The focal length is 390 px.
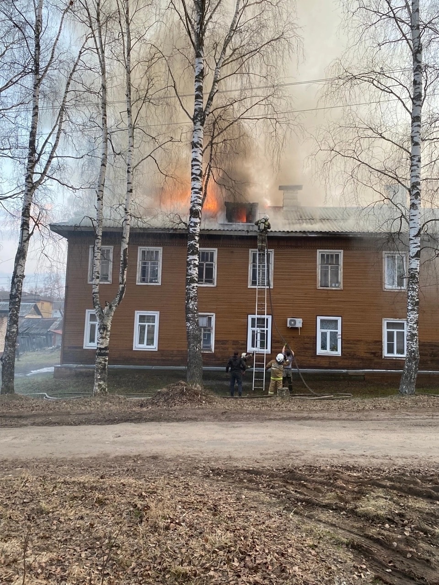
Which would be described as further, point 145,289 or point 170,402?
point 145,289

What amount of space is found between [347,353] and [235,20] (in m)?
12.8

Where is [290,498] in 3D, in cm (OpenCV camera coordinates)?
(73, 213, 406)

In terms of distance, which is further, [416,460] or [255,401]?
[255,401]

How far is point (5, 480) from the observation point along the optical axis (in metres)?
4.59

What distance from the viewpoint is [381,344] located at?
1683 centimetres

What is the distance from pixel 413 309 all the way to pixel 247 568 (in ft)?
31.4

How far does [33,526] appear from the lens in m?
3.46

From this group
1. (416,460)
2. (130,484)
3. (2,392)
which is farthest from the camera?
(2,392)

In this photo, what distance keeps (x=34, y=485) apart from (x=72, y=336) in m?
14.1

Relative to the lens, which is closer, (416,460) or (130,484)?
(130,484)

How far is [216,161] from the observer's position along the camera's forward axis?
12.9 meters

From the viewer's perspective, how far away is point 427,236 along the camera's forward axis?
1561 centimetres

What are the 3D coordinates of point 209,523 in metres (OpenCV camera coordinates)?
(-0.09, 2.01, 3.42)

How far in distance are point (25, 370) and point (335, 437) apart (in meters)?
23.8

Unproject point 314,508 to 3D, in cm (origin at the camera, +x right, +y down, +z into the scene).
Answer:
(93, 213, 386)

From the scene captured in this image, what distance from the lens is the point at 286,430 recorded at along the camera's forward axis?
6824 millimetres

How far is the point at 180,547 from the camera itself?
307cm

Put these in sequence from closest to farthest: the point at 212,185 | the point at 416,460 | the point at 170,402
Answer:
the point at 416,460 < the point at 170,402 < the point at 212,185

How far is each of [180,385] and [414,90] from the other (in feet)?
33.8

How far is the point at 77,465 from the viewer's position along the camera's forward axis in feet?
17.4

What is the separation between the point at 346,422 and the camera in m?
7.30

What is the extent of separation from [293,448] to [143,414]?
3.60m
